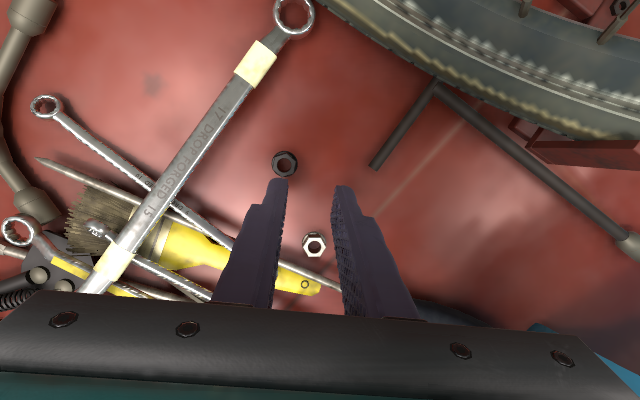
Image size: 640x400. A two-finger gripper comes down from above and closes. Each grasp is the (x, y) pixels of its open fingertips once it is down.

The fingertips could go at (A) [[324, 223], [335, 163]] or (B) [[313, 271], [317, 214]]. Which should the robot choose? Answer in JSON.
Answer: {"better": "B", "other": "misses"}

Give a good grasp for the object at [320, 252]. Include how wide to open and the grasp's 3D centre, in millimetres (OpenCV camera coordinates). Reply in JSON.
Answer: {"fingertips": [[288, 246], [339, 240]], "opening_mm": 38, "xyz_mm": [-5, 32, 246]}

